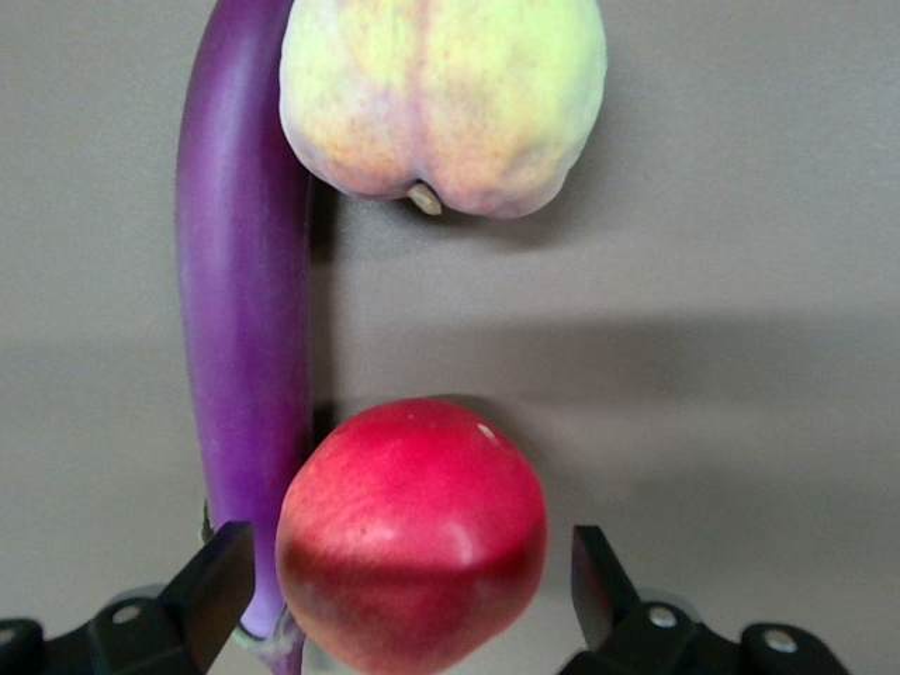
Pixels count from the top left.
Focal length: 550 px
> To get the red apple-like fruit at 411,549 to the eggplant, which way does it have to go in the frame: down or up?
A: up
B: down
A
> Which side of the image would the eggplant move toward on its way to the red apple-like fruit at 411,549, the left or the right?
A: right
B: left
A
